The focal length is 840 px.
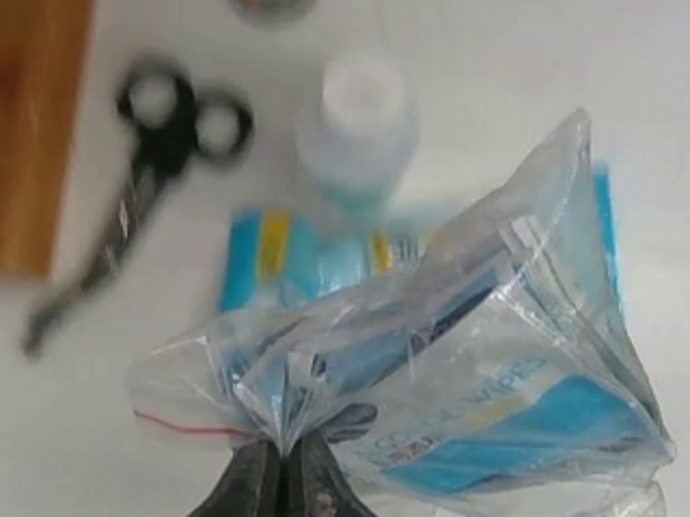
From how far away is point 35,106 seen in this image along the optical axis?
0.331 m

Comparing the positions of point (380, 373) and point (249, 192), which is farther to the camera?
point (249, 192)

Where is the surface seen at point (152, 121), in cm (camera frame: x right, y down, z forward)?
(-8.6, -6.0, 37.7)

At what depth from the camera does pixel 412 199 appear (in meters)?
0.376

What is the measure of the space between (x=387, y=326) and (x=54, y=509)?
0.271 metres

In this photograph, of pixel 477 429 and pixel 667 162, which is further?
pixel 667 162

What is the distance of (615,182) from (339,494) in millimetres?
305

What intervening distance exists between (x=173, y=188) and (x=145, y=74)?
0.176 feet

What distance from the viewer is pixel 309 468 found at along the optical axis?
0.116 m

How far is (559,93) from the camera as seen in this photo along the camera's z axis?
385 mm

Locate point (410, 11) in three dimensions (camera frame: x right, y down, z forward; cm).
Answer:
(2.9, -11.0, 39.0)

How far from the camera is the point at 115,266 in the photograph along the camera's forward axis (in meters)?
0.367

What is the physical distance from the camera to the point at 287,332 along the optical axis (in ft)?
0.447

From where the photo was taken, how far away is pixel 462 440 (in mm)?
142

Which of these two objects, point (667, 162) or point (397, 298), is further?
point (667, 162)

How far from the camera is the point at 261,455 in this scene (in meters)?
0.123

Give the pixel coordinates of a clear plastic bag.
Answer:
[458,367]

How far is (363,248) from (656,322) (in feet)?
0.434
